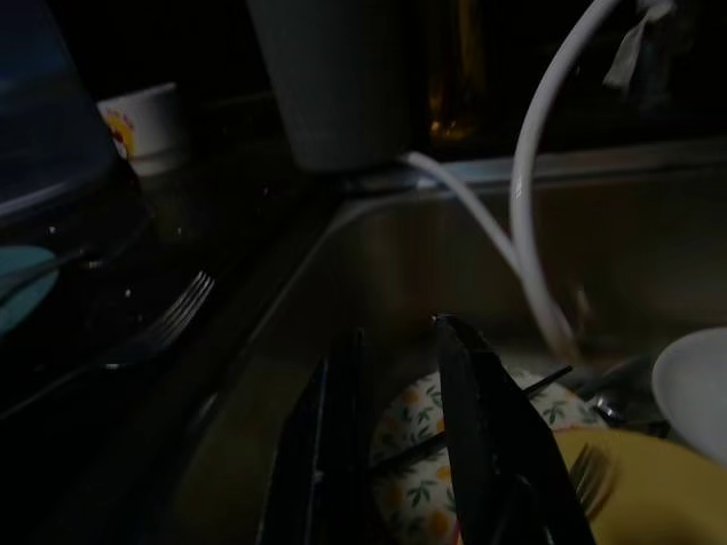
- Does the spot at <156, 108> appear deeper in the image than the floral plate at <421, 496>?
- Yep.
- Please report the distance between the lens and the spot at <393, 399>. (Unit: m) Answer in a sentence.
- From the viewpoint of this photo, the spot at <393, 399> is 0.406 meters away.
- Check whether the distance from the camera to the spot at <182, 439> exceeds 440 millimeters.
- Nope.
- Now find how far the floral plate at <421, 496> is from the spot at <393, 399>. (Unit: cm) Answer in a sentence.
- Taking depth into account, the spot at <393, 399> and the floral plate at <421, 496> are 9.1 centimeters apart.
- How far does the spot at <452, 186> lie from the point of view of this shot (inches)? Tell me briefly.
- The spot at <452, 186> sits 14.2 inches from the camera.
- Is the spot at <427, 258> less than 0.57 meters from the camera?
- Yep.
